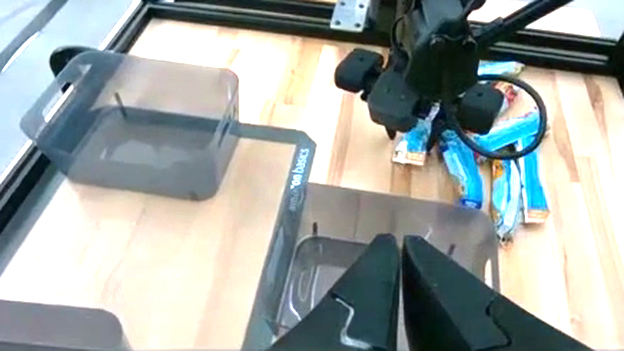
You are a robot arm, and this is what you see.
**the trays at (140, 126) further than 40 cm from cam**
Yes.

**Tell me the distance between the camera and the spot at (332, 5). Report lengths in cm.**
74.2 cm.

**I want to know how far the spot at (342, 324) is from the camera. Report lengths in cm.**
6.4 cm.

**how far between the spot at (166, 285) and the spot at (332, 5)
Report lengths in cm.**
50.2 cm.

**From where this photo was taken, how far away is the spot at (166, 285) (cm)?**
46.4 cm.

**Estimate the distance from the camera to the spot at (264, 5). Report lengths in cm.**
74.6 cm.

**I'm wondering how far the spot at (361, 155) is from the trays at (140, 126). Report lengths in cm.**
27.5 cm.

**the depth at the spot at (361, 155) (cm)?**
56.5 cm.

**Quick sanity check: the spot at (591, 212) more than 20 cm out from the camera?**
Yes.

